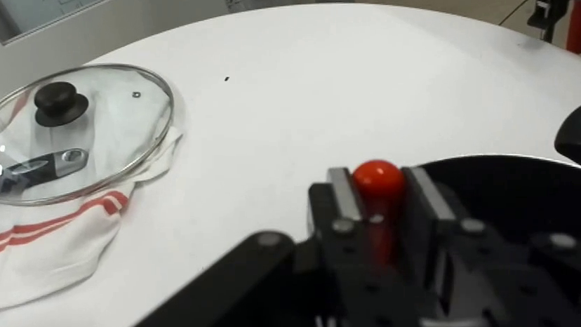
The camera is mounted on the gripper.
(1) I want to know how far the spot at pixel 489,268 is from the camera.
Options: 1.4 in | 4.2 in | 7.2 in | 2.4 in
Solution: 4.2 in
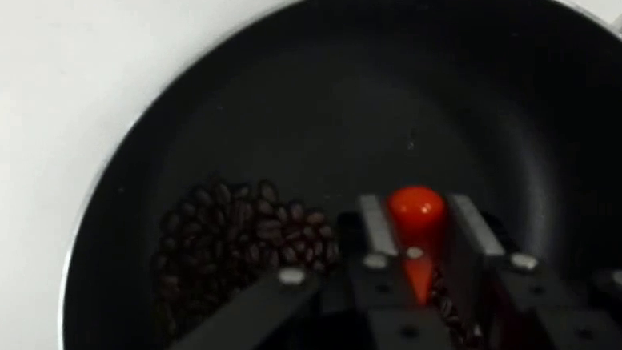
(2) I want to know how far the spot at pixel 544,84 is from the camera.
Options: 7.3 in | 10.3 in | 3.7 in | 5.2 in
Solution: 10.3 in
